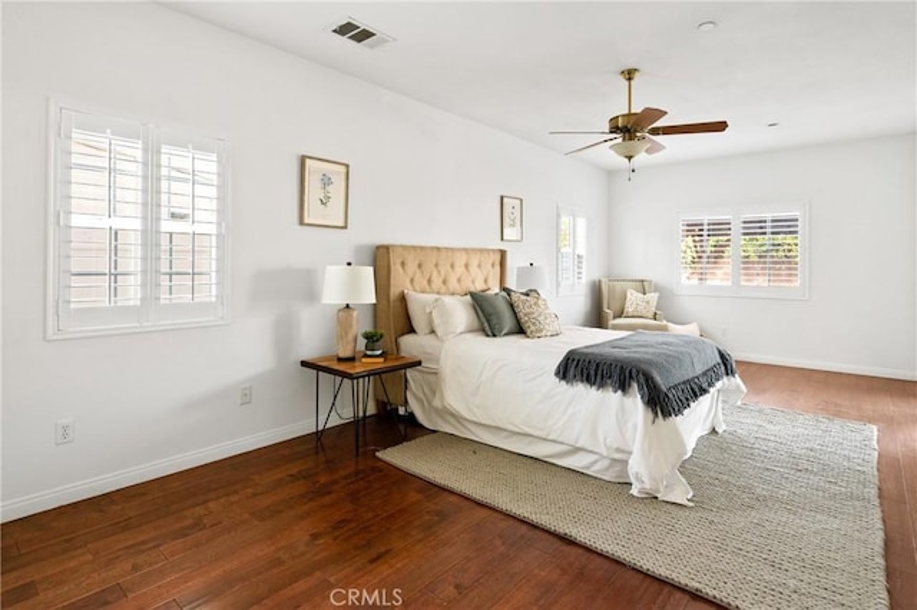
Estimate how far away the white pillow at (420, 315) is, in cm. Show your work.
Edges: (422, 292), (422, 335)
True size ~ 34.1 cm
Apparent size = 335 - 292 = 43 px
Focal length ~ 510 px
Depth = focal length * true size / apparent size = 510 * 34.1 / 43 = 404.4 cm
